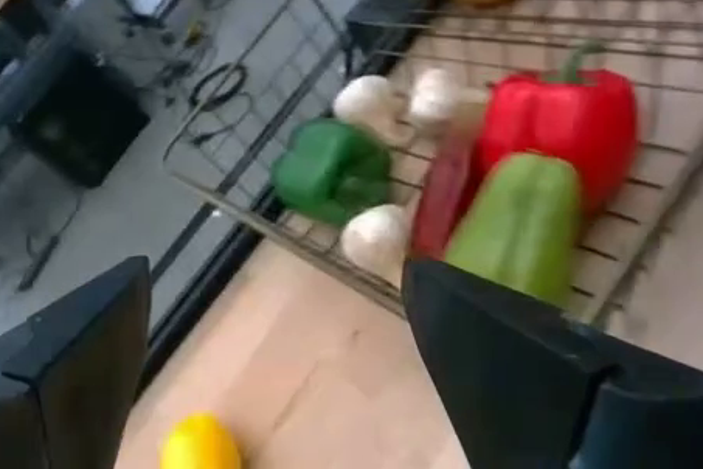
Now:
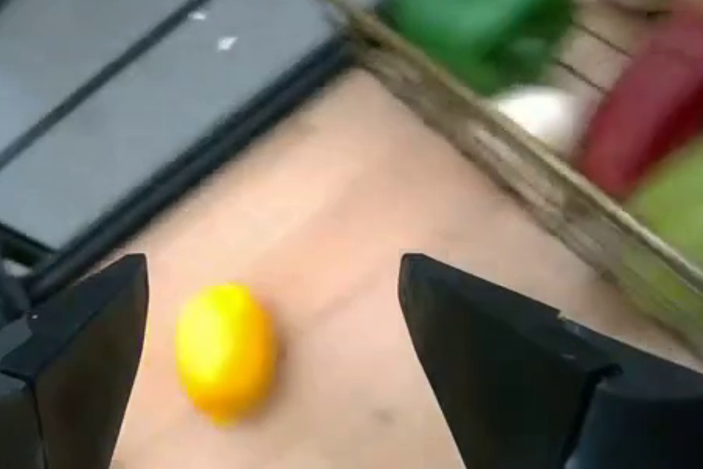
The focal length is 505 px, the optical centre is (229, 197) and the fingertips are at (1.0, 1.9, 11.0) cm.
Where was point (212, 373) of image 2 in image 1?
out of view
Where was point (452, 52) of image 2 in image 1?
[309, 200]
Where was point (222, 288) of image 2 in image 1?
[192, 417]
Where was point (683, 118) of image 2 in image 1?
[465, 196]
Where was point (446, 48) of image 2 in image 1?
[305, 199]
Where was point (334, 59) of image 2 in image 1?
[246, 231]
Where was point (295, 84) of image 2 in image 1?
[227, 253]
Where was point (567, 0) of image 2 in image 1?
[374, 148]
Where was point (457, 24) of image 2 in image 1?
[305, 180]
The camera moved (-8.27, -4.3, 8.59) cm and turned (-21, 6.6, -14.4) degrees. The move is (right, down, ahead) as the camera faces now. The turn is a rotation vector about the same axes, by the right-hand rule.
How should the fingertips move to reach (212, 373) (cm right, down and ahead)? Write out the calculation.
Same point in image 1: out of view, so can't triangulate
Depth ≈ 23.8 cm
Right of the camera = (x − centre x) × depth / focal length = (212 − 229) × 23.8 / 505 = -0.8 cm
Down from the camera = (y − centre y) × depth / focal length = (373 − 197) × 23.8 / 505 = 8.3 cm
Offset = (right, down, depth) − fingertips = (-0.8, 8.3, 23.8) − (1.0, 1.9, 11.0) = (-1.8, 6.4, 12.8) cm
Would closing now pinch that exact spot? no
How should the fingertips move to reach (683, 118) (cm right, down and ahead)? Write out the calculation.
Same point in image 1: (465, 196)
Lens distortion: small
Without the rotation = (465, 196) rotated by (21, -6.6, 14.4) degrees = (423, 63)
Parallax in x = 423 − 683 = -260 px
Pixels from centre = 423 − 229 = 194 px
Depth = (focal length × move right − pixels from centre × move ahead) / parallax = (505 × (-8.27) − 194 × 8.59) / (-260) = (-4176.35 − 1666.46) / (-260) = -5842.81 / (-260) = 22.5 cm
Right of the camera ≈ 20.6 cm
Down from the camera ≈ -3.5 cm
Offset = (right, down, depth) − fingertips = (20.6, -3.5, 22.5) − (1.0, 1.9, 11.0) = (19.6, -5.4, 11.5) cm
Would closing now pinch that exact spot? no
